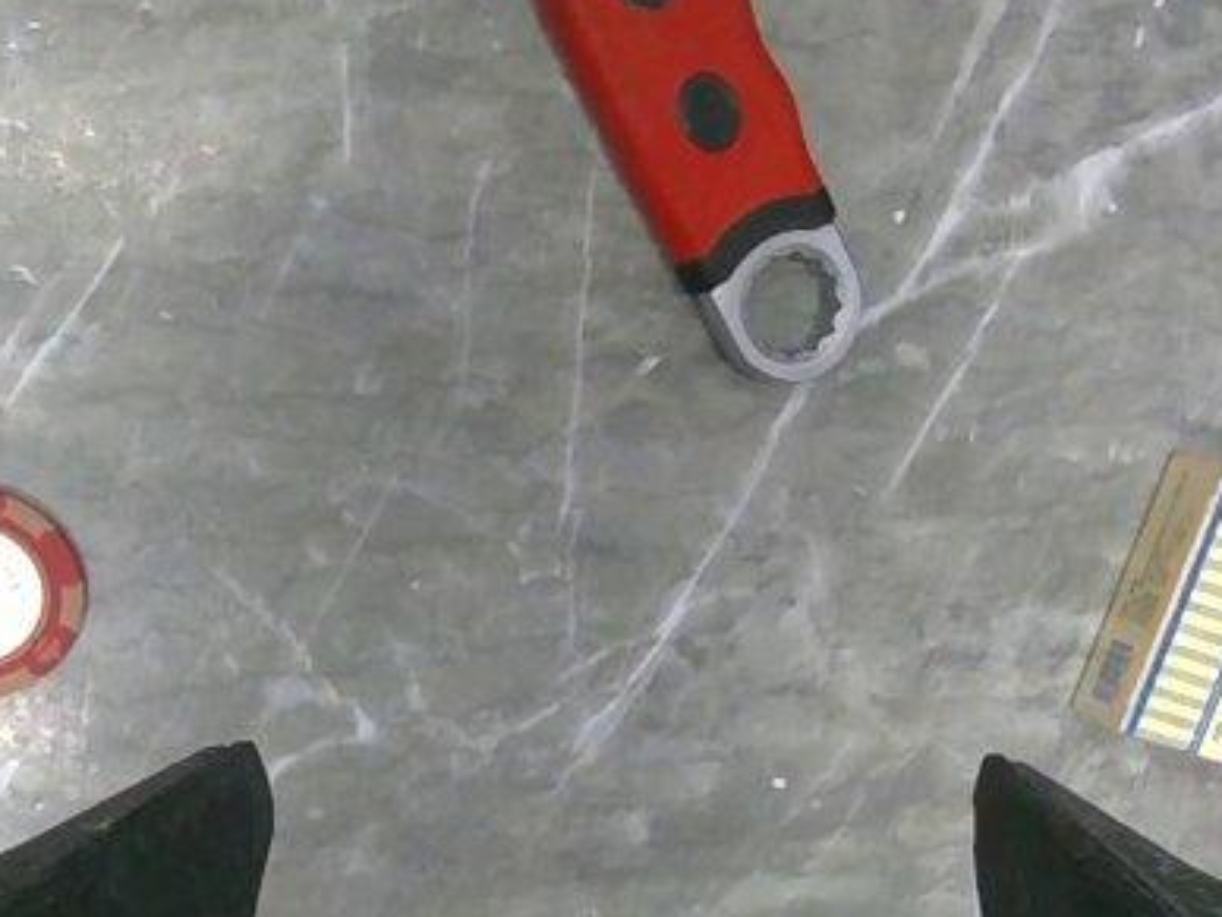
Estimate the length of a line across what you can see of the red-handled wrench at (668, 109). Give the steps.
Real size ≈ 3.5 cm
Edge pixels: (604, 140), (772, 61)
Apparent size = sqrt((772 - 604)^2 + (140 - 61)^2) = 186 px
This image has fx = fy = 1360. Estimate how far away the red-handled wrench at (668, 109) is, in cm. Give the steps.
Distance from the camera = focal length * real size / apparent size = 1360 * 3.5 / 186 = 25.6 cm
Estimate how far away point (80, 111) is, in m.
0.232
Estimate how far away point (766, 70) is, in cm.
25.3
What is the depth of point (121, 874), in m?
0.109
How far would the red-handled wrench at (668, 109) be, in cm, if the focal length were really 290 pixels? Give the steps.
Distance from the camera = focal length * real size / apparent size = 290 * 3.5 / 186 = 5.5 cm
